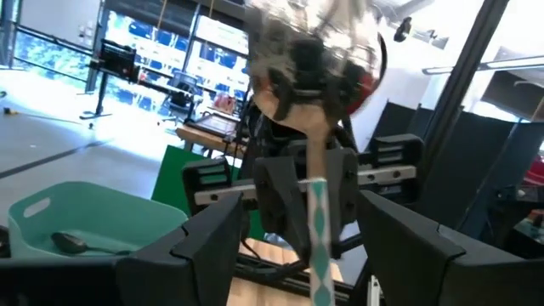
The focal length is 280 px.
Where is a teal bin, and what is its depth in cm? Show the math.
Position in the image: (120, 221)
Edges: (94, 185), (99, 247)
Apparent span = sqrt((99 - 94)^2 + (247 - 185)^2) = 62 px
Actual span ≈ 13.7 cm
Distance = focal length * actual span / apparent span = 280 * 13.7 / 62 = 61.9 cm
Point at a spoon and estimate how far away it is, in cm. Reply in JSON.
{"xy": [70, 245], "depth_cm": 54.9}
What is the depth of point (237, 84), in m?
4.43
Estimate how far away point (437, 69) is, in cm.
442.5
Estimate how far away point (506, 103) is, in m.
4.15
